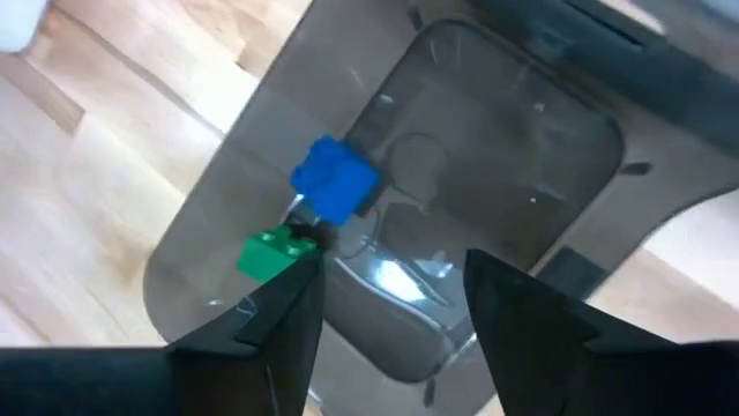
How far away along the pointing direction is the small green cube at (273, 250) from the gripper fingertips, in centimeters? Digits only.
7.1

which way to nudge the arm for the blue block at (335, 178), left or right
left

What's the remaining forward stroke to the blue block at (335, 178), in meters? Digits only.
0.085

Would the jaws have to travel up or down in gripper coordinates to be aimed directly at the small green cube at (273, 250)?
down

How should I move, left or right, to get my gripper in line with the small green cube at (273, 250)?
left

